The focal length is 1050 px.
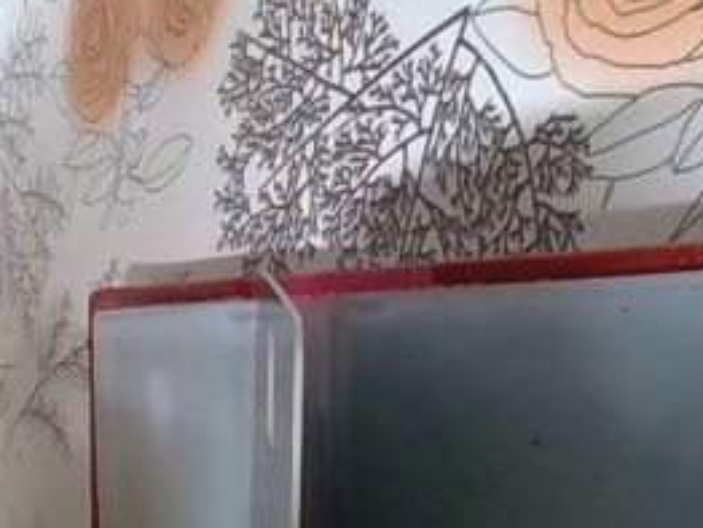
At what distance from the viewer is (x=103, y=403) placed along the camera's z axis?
0.170 meters

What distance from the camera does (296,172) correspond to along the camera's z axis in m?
0.157

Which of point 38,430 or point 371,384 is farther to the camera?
point 38,430

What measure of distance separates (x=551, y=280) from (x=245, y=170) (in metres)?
0.081

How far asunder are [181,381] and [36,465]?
0.110 metres

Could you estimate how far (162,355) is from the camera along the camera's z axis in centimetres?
15.3

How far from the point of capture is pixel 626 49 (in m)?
0.108

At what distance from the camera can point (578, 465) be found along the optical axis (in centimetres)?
9.1

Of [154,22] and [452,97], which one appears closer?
[452,97]

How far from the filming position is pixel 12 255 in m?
0.267

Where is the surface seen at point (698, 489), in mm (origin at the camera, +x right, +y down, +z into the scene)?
(27, 17, 81)

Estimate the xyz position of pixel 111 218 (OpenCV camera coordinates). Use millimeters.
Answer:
(-49, -9, 213)

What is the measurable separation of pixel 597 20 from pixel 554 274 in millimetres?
30

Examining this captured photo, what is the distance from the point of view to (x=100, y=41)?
225 mm

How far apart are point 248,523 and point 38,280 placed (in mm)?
134

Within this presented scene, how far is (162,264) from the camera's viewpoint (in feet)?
0.631

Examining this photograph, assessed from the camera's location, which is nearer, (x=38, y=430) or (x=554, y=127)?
(x=554, y=127)
